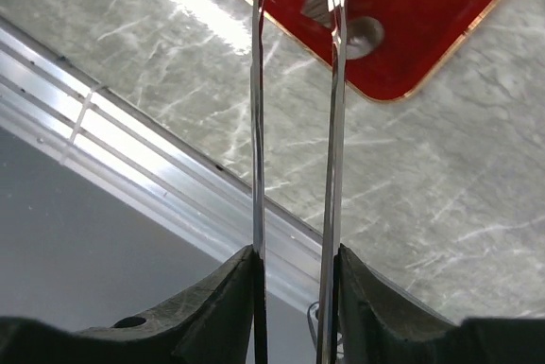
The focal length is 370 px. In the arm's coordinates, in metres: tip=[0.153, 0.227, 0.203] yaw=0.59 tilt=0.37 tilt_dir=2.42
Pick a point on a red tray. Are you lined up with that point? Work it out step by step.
Red tray: pixel (427, 18)
Going straight down, the gripper lands at: (327, 117)
Gap right in the picture ~ 0.071 m
Gap up in the picture ~ 0.076 m
Picture right, in the arm's axes = (cos(yaw), sin(yaw)) = (cos(0.59), sin(0.59)) = (0.831, 0.556)
Picture up, in the arm's axes = (-sin(yaw), cos(yaw)) = (-0.556, 0.831)
Move = gap right * picture right + gap up * picture up = 0.071 * (0.831, 0.556) + 0.076 * (-0.556, 0.831) = (0.017, 0.103) m
Goal = tip + move = (0.153, 0.227) + (0.017, 0.103) = (0.170, 0.330) m
Length of the move = sqrt(0.017**2 + 0.103**2) = 0.104 m
Lined up (within 0.02 m)? 0.104 >= 0.02, so no
